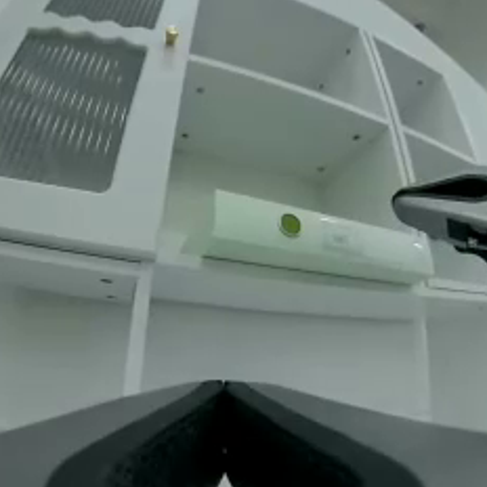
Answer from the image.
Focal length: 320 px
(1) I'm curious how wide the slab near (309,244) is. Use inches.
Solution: 2.8 inches.
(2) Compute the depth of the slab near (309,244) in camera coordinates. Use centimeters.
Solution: 34.3 centimeters.
